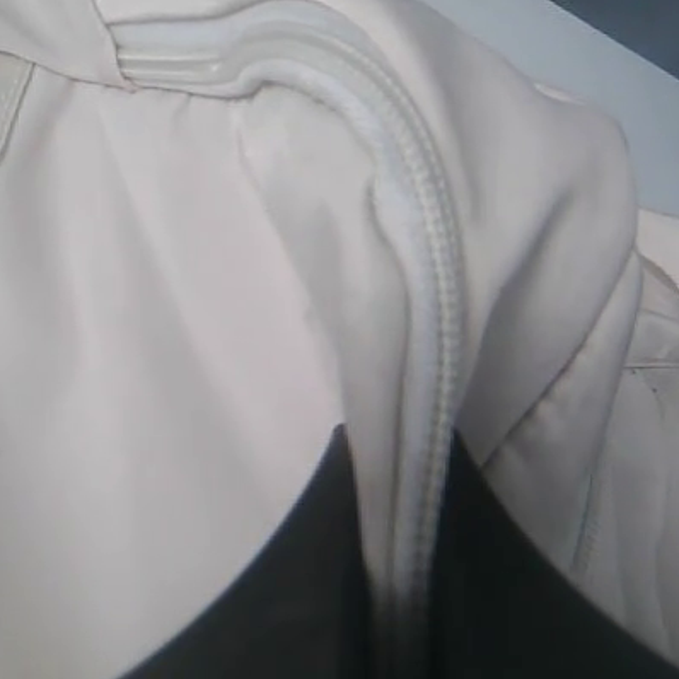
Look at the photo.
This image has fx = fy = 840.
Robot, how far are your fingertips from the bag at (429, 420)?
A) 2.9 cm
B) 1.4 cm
B)

